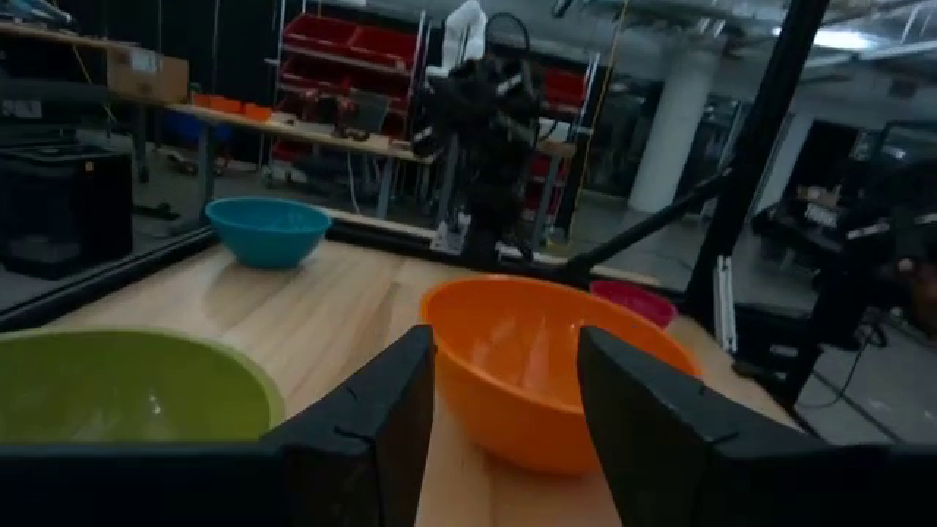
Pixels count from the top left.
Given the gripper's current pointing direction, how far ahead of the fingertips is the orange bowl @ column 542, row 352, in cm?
30.2 cm

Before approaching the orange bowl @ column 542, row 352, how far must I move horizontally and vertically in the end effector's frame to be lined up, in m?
0.056 m to the right, 0.174 m down

